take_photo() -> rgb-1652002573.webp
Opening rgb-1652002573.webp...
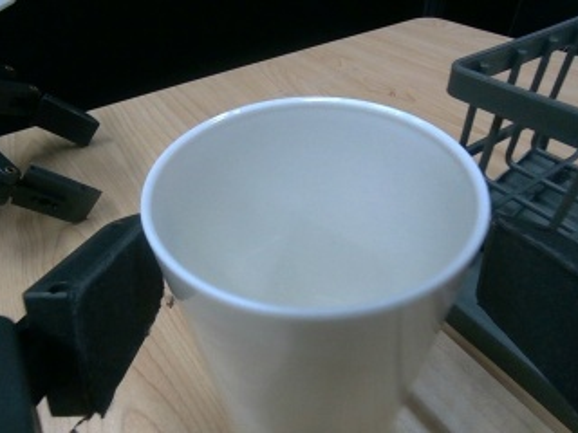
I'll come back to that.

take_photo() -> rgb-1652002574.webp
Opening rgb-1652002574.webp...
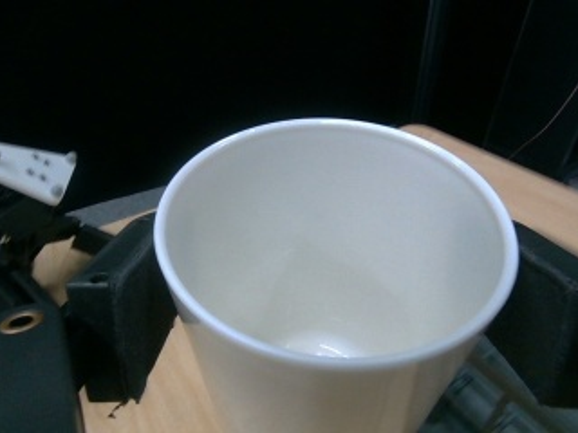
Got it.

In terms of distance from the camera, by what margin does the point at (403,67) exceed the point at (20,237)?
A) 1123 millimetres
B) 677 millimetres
A)
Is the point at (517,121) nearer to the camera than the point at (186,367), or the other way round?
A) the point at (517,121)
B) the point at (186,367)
B)
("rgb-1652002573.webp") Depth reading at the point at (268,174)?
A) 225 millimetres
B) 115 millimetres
B)
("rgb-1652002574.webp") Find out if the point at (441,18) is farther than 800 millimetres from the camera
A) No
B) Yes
B)
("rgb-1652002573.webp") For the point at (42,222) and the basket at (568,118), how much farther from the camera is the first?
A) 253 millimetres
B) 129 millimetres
B)
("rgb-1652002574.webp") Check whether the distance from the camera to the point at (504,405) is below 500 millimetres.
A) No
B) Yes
B)
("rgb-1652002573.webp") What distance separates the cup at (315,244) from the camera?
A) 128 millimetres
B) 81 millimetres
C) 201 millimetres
A)
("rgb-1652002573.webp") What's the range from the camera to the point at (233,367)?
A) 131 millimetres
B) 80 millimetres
B)
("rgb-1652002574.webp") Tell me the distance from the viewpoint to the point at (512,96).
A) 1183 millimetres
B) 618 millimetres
A)
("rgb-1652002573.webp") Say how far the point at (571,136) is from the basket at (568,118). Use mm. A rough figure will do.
5 millimetres
